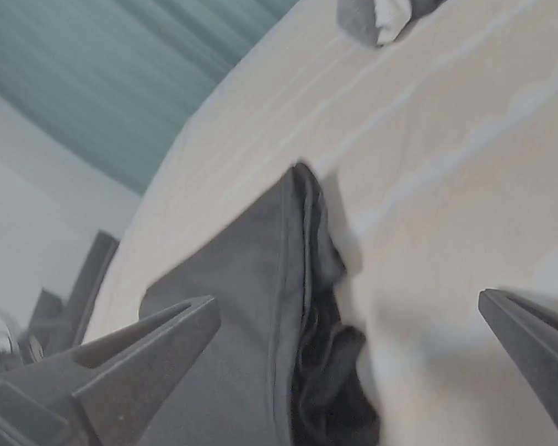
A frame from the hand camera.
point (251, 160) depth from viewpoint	361 millimeters
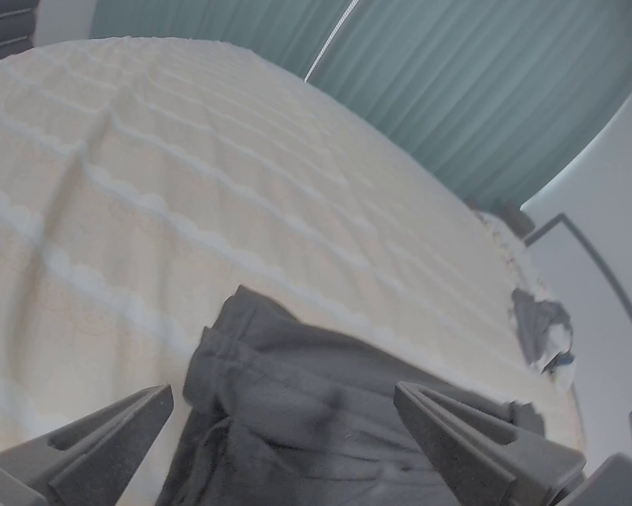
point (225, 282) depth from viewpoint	154 millimeters
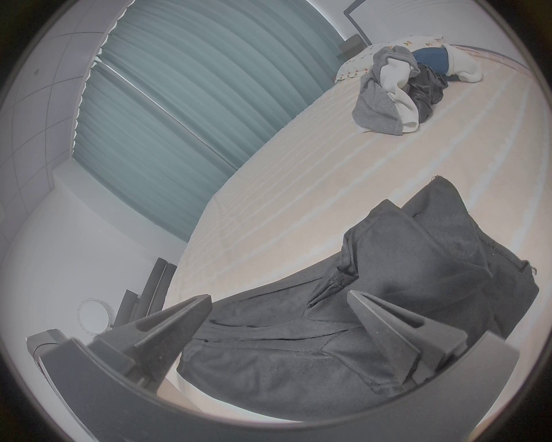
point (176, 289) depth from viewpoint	644 millimeters
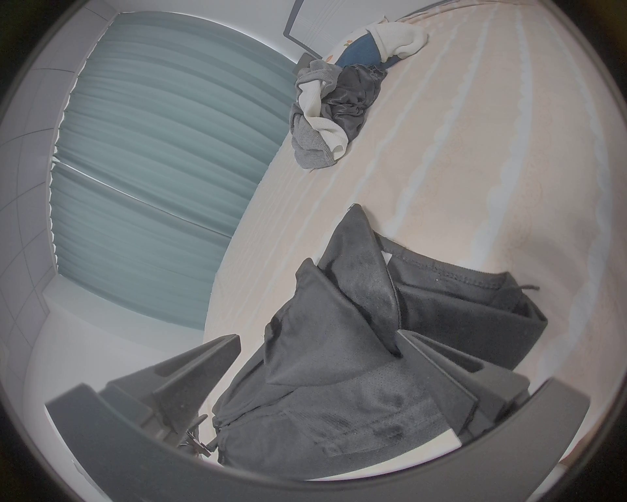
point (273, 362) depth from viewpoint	192 millimeters
